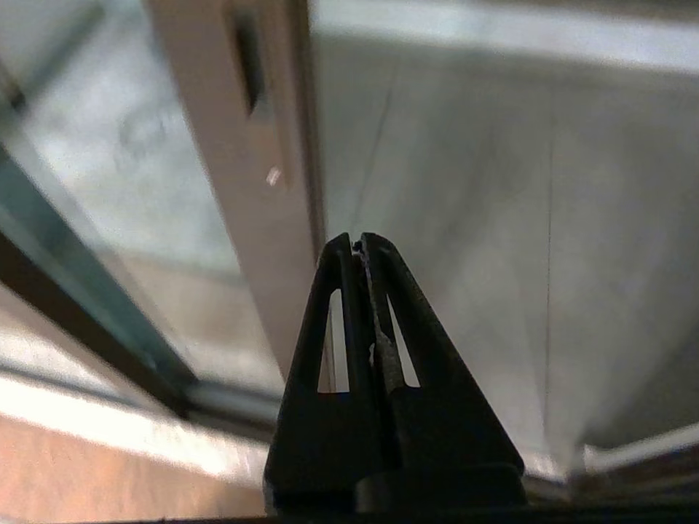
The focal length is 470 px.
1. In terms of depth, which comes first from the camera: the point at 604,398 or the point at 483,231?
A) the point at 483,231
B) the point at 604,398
B)
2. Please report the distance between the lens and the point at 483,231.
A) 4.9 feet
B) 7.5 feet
A)
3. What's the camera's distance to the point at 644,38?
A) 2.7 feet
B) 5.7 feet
B)
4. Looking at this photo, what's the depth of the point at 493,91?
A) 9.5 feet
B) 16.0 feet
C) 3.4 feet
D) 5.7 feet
D)
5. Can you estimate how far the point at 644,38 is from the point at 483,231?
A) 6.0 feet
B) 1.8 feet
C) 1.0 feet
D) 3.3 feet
D)
